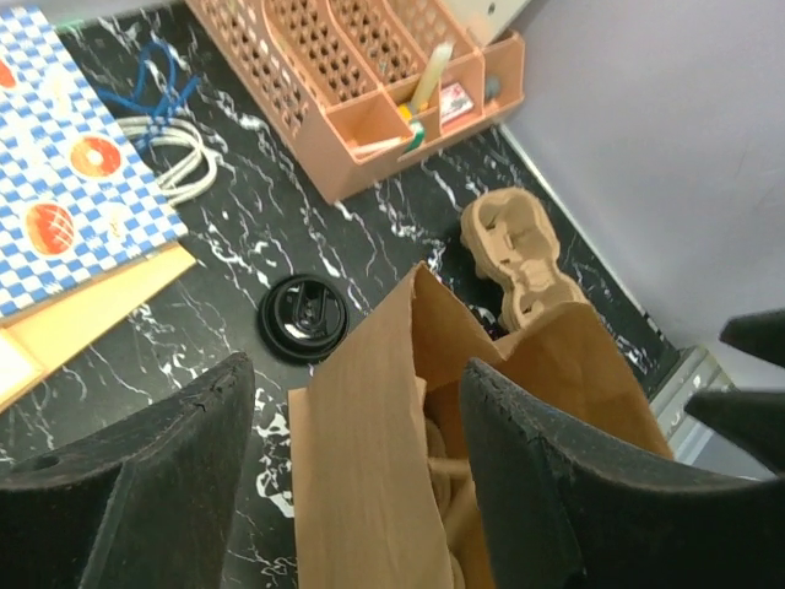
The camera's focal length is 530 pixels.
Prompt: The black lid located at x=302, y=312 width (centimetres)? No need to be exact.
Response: roughly 9 centimetres

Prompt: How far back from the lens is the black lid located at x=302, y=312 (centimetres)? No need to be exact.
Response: roughly 51 centimetres

